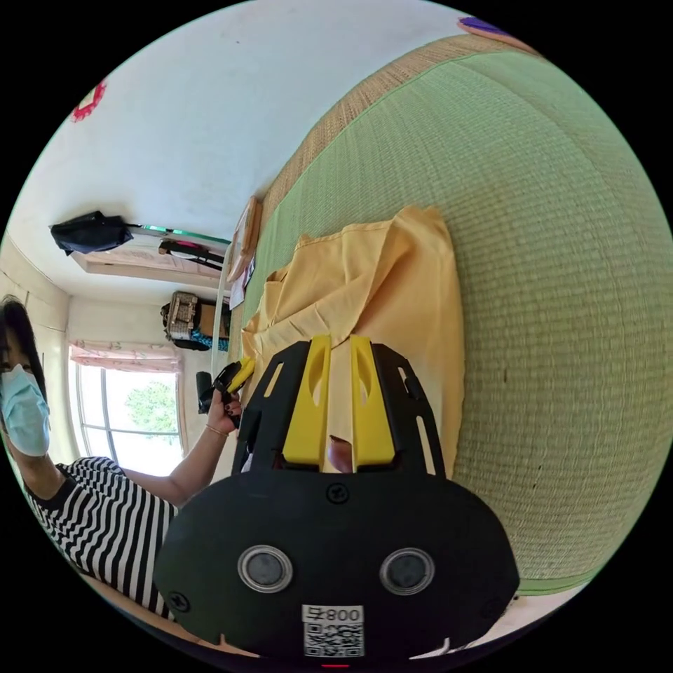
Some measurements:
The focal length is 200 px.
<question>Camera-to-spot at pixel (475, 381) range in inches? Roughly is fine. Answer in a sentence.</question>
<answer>Its depth is about 6 inches.</answer>
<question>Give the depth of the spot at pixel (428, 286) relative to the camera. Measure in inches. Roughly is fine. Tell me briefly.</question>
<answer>Depth: 7 inches.</answer>
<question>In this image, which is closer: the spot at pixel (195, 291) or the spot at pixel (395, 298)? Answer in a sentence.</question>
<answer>The spot at pixel (395, 298) is in front.</answer>
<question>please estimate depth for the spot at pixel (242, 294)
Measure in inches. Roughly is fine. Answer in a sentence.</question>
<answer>The depth is 35 inches.</answer>
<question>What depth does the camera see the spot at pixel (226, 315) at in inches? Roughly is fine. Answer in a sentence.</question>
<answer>The camera is 92 inches from the spot at pixel (226, 315).</answer>
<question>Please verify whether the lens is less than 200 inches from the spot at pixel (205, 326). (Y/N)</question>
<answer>Y</answer>
